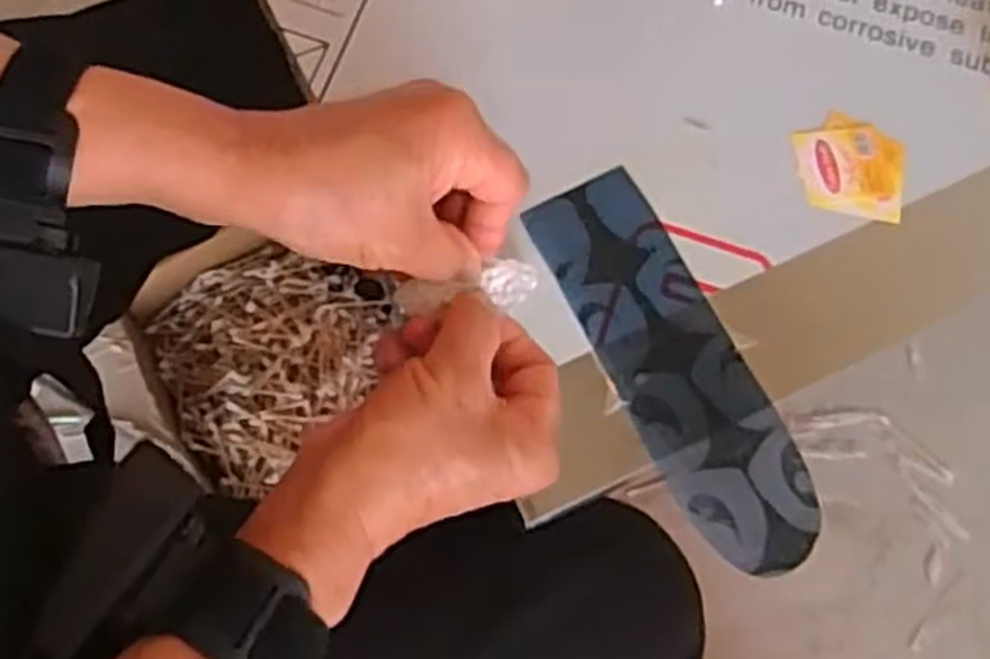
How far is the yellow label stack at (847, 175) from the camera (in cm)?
48.0
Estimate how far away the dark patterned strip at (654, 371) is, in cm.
44.8
